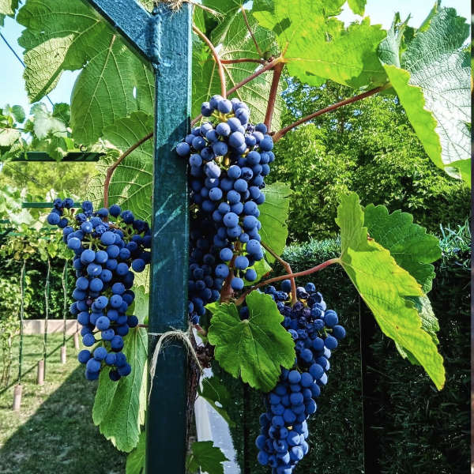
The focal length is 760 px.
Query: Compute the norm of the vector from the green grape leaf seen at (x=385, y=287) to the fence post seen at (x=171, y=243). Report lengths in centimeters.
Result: ~21.3 centimetres.
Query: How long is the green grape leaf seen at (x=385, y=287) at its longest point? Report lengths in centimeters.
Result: ~20.5 centimetres.
